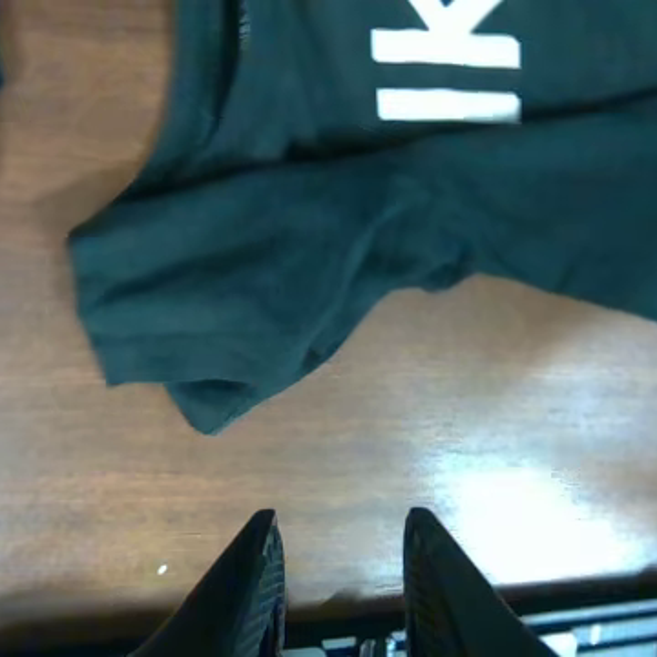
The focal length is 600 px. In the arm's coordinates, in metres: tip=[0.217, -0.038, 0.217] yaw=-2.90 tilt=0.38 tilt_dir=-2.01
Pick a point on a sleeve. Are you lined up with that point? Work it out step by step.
Sleeve: pixel (239, 312)
Going straight down, the gripper lands at: (246, 336)
Gap right in the picture ≈ -0.003 m
Gap up in the picture ≈ 0.011 m
Picture right, in the arm's axes = (cos(yaw), sin(yaw)) = (cos(-2.90), sin(-2.90)) = (-0.971, -0.239)
Picture up, in the arm's axes = (-sin(yaw), cos(yaw)) = (0.239, -0.971)
Move = gap right · picture right + gap up · picture up = -0.003 · (-0.971, -0.239) + 0.011 · (0.239, -0.971) = (0.006, -0.010) m
New position = tip + move = (0.217, -0.038) + (0.006, -0.010) = (0.223, -0.048) m
Length of the move = √(0.006² + (-0.010)²) = 0.012 m
Lined up (within 0.02 m)? 0.012 < 0.02, so yes
